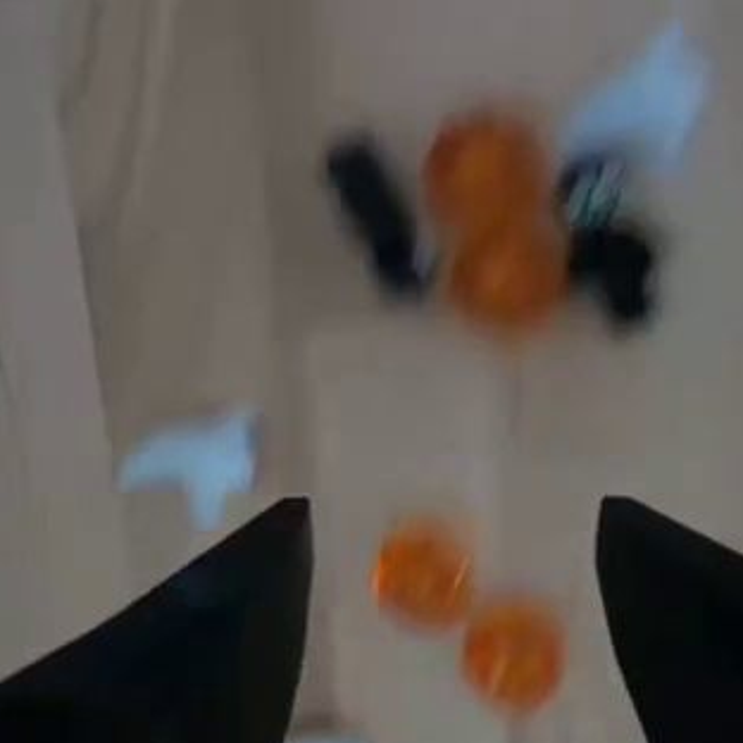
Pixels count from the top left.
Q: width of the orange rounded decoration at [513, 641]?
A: around 2 centimetres
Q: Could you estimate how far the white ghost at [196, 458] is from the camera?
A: around 17 centimetres
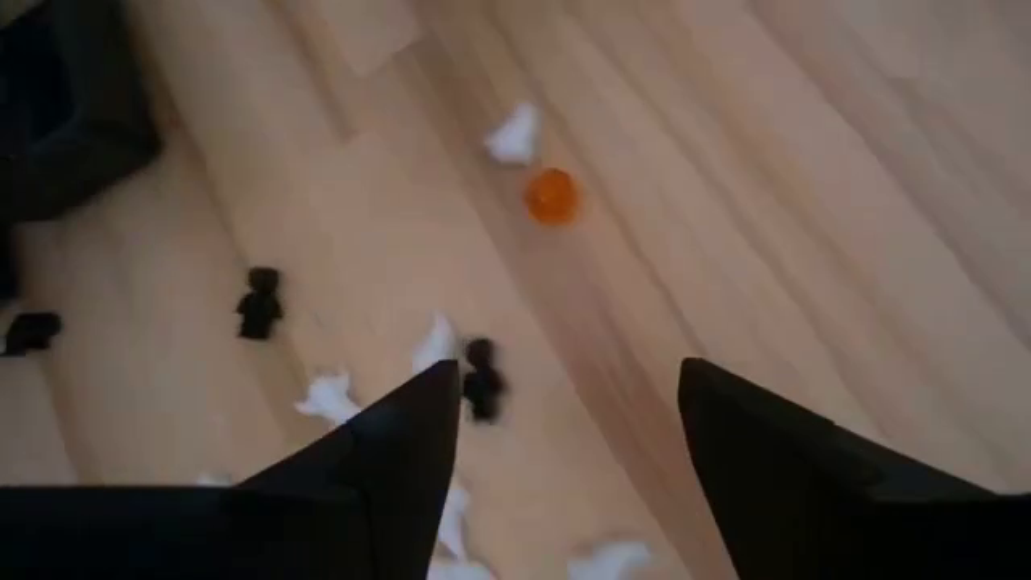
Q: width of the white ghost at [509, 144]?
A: around 3 centimetres
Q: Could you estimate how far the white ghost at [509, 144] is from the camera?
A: around 23 centimetres
